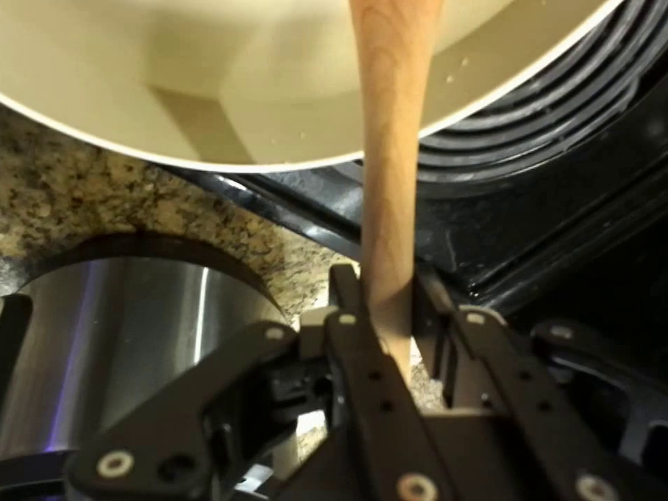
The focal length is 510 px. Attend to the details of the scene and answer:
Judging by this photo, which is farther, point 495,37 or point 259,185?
point 259,185

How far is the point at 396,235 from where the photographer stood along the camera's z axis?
15.5cm

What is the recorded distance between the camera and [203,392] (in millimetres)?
98

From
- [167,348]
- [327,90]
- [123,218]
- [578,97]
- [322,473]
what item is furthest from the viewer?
[123,218]

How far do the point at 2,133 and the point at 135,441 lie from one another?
30.6 centimetres

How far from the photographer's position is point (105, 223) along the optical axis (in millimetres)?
376

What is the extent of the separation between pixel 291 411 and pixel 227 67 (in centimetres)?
15.9

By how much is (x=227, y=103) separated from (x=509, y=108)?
0.145m

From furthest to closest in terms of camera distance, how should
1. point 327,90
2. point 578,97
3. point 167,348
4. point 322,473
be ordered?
point 167,348
point 578,97
point 327,90
point 322,473

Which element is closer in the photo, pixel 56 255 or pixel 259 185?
pixel 259 185

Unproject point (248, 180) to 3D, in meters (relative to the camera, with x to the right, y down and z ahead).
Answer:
(-0.050, -0.041, 0.293)

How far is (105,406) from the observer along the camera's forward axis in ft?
0.910

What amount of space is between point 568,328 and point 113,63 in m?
0.192

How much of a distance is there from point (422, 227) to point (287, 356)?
0.242 metres

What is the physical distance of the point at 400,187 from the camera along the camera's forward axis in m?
0.152

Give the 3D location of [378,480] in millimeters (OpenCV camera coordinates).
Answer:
(6, 32, 71)

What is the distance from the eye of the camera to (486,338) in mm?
120

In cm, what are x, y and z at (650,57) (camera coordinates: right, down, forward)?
(15.3, -9.4, 26.2)

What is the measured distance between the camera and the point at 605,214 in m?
0.343

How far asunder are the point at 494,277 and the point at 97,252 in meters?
0.290

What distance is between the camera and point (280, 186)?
0.302 meters

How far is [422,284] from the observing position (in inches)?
6.11
